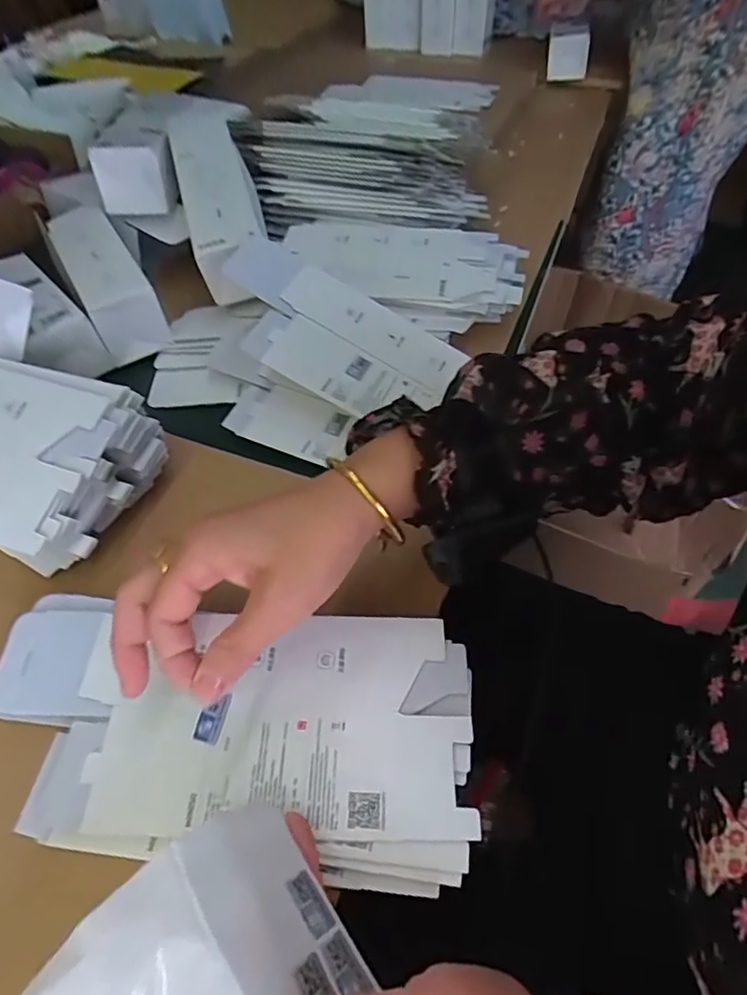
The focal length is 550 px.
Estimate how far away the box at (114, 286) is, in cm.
55.2
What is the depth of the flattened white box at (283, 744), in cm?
31.2
